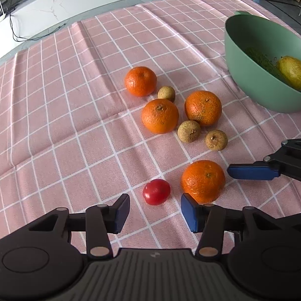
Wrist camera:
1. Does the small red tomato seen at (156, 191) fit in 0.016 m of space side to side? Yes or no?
no
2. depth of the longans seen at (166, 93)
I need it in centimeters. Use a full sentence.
From the lens, the longans seen at (166, 93) is about 22.5 cm away.
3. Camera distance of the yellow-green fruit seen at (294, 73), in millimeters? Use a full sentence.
The z-distance from the camera to the yellow-green fruit seen at (294, 73) is 210 mm.
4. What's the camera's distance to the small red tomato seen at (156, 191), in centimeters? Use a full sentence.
The distance from the camera to the small red tomato seen at (156, 191) is 18.3 cm.
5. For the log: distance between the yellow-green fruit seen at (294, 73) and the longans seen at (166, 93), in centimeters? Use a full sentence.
The Euclidean distance from the yellow-green fruit seen at (294, 73) to the longans seen at (166, 93) measures 21.4 cm.
